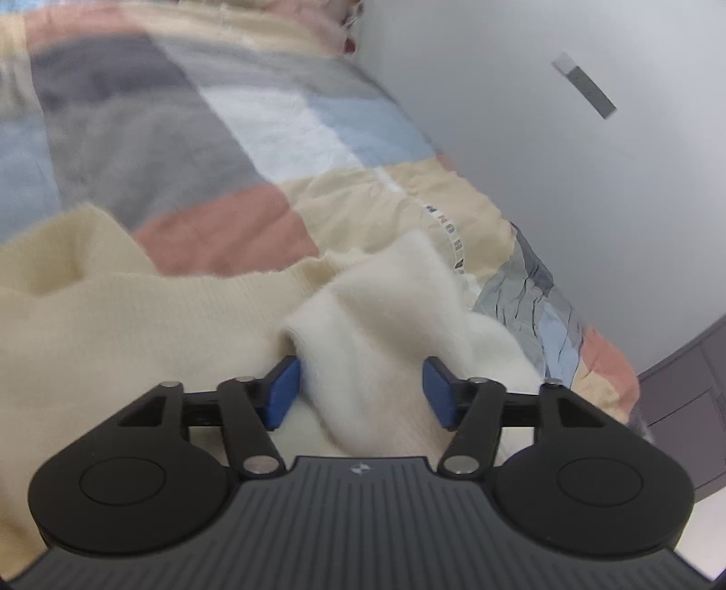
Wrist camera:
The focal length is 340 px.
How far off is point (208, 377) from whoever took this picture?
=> Approx. 138 mm
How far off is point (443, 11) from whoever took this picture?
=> Approx. 1272 mm
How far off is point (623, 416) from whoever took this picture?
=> Approx. 551 mm
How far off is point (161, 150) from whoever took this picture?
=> Approx. 234 mm
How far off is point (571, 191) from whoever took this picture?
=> Approx. 1374 mm
